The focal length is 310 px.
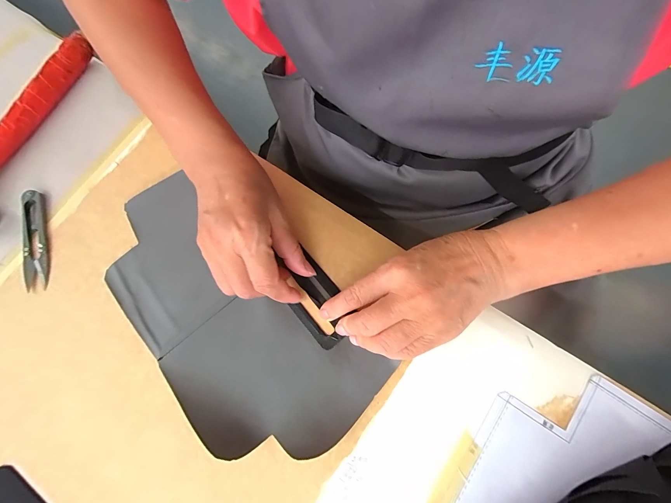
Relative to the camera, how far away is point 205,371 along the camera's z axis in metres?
0.270

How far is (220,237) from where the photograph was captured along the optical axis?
224 mm

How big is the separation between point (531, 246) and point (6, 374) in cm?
45.8

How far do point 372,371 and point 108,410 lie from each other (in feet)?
0.758

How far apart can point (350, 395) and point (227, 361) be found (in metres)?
0.112

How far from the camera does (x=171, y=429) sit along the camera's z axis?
0.261 meters

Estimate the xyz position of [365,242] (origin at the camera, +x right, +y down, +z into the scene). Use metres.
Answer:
(0.029, -0.008, 0.294)

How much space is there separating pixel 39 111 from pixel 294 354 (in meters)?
0.378

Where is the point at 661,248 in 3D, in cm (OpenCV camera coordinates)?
(20.6, -0.2, 19.3)

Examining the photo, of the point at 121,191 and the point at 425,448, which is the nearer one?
the point at 425,448

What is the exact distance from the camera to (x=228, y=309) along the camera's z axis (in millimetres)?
282

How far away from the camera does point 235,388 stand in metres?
0.268

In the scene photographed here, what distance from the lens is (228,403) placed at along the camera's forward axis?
0.865 feet

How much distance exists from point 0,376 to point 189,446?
0.617ft

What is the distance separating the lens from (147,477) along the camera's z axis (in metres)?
0.254

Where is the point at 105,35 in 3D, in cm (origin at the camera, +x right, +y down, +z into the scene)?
(-19.0, -17.9, 25.2)

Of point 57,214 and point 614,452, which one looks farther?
point 57,214

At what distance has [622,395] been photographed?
9.93 inches

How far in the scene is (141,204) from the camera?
310 millimetres

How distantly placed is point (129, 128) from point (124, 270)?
0.158 m

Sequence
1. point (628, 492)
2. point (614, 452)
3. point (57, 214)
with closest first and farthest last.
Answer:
point (628, 492)
point (614, 452)
point (57, 214)

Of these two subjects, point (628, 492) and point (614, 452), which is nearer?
point (628, 492)

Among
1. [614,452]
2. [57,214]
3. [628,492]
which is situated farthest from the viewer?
[57,214]
